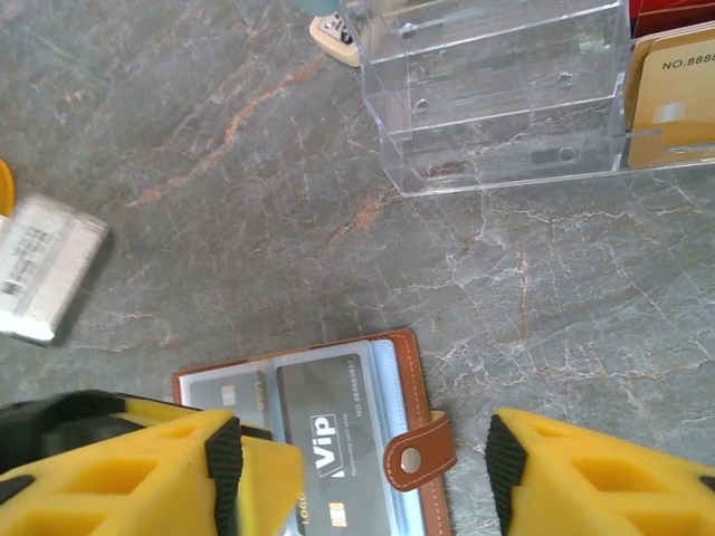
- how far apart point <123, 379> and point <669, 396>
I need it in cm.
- Measured in 3D, the distance from point <123, 379> to point <669, 396> is 31.3 cm.
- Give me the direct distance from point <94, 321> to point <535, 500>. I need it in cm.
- Between point <94, 321> and point <535, 500>, the distance is 32.9 cm.
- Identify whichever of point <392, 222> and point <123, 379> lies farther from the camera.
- Between point <392, 222> and point <123, 379>, the object deeper in the scene is point <123, 379>.
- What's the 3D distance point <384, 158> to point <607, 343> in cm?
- The vector from point <384, 158> to point <607, 343> has a length of 14.0 cm.
